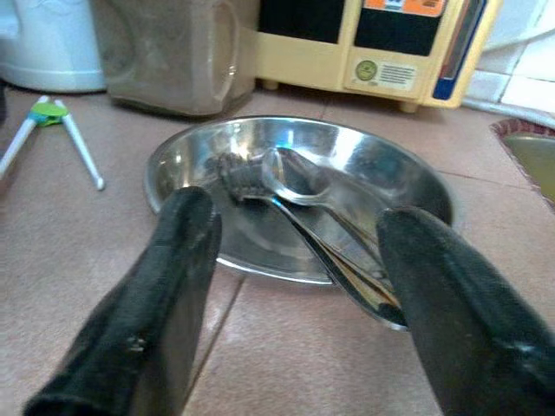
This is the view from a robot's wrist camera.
spatial distance the spot at pixel (415,137) to the spot at pixel (217,313) (m) = 0.268
3D distance between the spot at pixel (59,46) and the spot at pixel (127,85) (m) = 0.071
d(the spot at pixel (357,53), the spot at pixel (12,283)) (m) = 0.317
depth reading for the spot at pixel (357,53) (m) = 0.329
the spot at pixel (12,283) depth value (m) = 0.146
the spot at pixel (127,85) depth (m) = 0.287
depth reading for the spot at pixel (217,313) (m) = 0.145
the spot at pixel (415,137) z-depth (m) = 0.332
